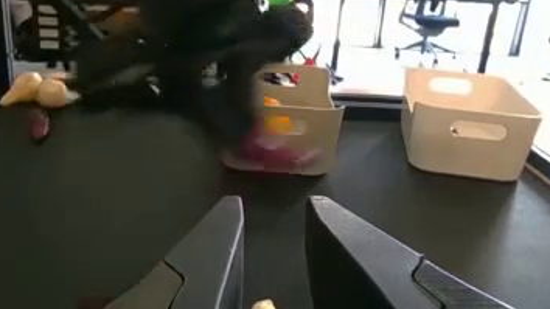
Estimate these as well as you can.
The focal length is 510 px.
[request] Check the photo: how much farther is pixel 516,19 than pixel 547,249? Use a full sentence.
[reply] The depth gap between pixel 547,249 and the farther pixel 516,19 is 314.5 cm.
[request] How far is pixel 263,266 to pixel 547,249? Use a full sentence.
[reply] The 3D distance between pixel 263,266 and pixel 547,249 comes to 25.4 cm.
[request] Is it the case that pixel 162,288 lies farther from the camera than pixel 263,266?
[reply] Nope.
